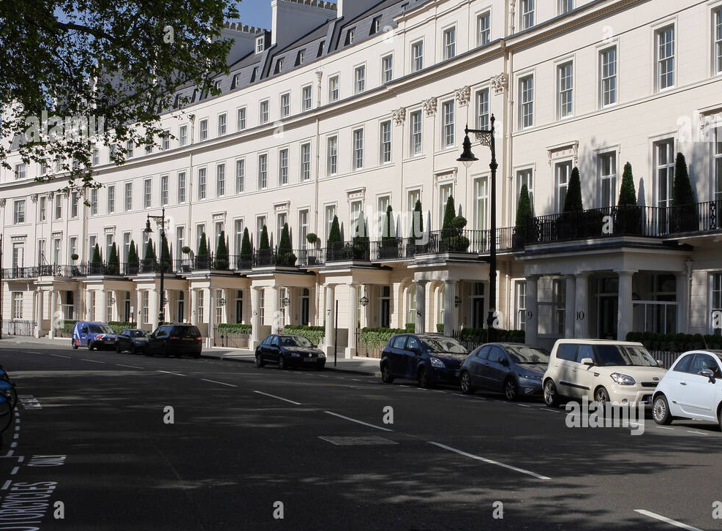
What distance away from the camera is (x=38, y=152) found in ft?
72.8

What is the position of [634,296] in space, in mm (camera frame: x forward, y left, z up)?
(31690, -9107, -1035)

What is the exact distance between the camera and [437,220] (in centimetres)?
4309

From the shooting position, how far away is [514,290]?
38.8 meters

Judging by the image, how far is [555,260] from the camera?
1268 inches

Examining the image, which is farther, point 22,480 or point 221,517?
point 22,480

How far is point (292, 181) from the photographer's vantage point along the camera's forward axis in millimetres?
55581

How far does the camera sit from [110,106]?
22251mm

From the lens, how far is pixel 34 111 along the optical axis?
2147 centimetres

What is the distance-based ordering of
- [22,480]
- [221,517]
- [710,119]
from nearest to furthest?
[221,517] → [22,480] → [710,119]

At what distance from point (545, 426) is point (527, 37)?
23.7 meters

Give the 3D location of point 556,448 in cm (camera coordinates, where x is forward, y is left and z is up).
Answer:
(1370, -280, -263)

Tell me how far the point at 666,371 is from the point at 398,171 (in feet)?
88.0

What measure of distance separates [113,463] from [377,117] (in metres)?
37.8

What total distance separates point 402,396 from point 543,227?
13.5 m

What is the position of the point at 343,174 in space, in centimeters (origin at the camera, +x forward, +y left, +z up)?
(5074, 93, 482)

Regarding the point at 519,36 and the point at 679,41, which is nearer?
the point at 679,41

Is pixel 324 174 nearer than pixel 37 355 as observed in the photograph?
No

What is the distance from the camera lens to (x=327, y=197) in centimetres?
5193

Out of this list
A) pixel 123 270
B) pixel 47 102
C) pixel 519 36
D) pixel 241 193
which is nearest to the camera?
pixel 47 102

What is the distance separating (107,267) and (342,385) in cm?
4935

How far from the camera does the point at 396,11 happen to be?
4839cm

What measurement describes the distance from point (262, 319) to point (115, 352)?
8619 millimetres
